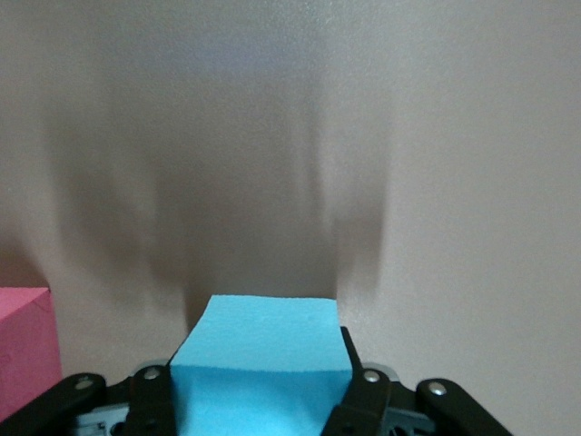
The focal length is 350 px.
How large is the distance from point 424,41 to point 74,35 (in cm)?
13.9

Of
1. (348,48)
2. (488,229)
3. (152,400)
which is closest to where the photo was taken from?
(152,400)

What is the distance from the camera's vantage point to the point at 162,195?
0.151 m

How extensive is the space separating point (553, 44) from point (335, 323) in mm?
146

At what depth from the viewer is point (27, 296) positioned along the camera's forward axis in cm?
15.0

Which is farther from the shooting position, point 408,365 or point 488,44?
point 408,365

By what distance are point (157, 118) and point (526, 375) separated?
21.8 cm

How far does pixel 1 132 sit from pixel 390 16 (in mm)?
164

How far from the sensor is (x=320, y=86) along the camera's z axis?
0.474ft

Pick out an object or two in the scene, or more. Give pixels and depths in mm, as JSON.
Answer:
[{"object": "light blue block", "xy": [259, 363], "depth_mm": 111}]

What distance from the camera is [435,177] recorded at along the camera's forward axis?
0.155m

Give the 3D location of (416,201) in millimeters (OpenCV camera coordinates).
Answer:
(55, -9, 157)

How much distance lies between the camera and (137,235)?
0.155 m

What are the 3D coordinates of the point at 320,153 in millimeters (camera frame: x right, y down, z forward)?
(11, -29, 151)

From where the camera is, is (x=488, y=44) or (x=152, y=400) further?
(x=488, y=44)

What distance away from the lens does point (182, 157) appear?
0.148m

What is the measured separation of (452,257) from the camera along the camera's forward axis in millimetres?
164

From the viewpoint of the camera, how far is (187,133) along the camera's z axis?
14.6 centimetres
